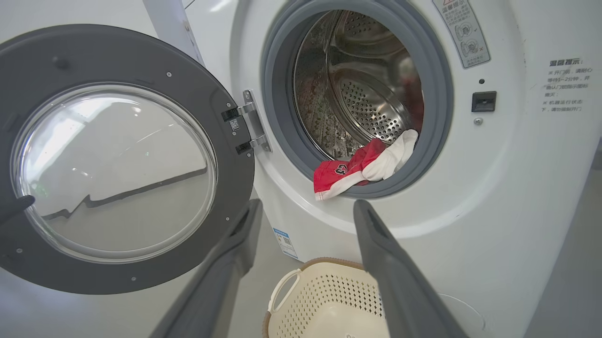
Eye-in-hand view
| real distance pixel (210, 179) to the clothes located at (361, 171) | 284 mm |
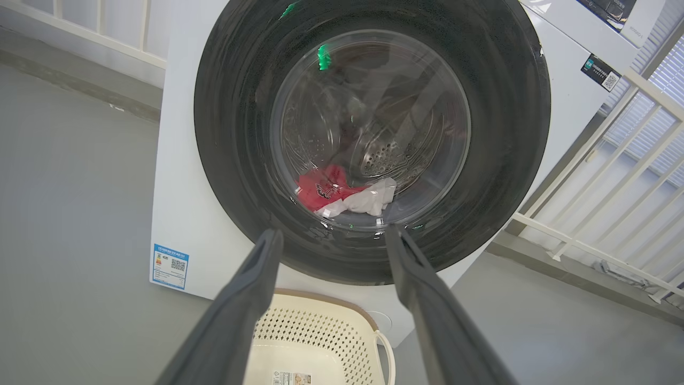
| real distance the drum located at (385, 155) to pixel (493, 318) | 806 mm |
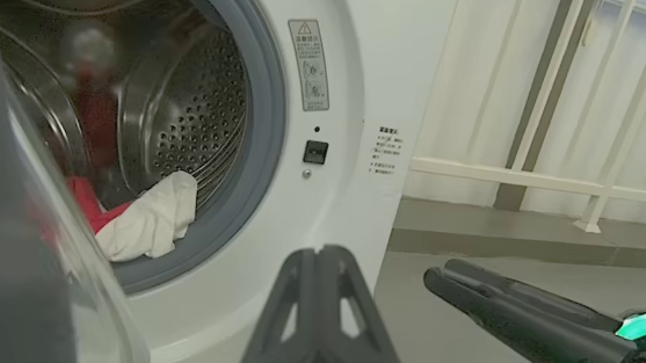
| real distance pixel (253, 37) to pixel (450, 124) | 1123 mm |
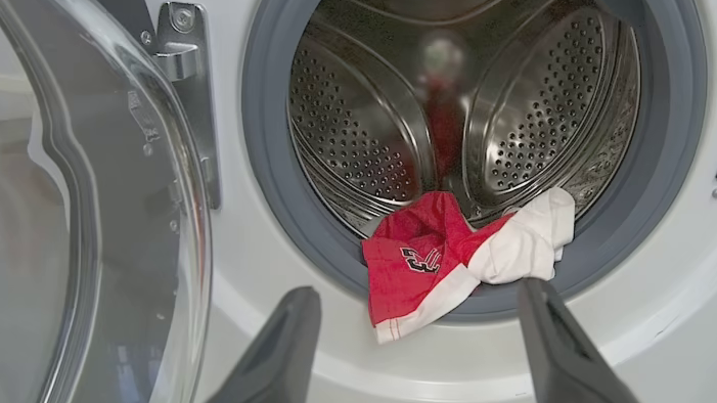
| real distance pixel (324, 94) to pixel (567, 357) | 582 mm |
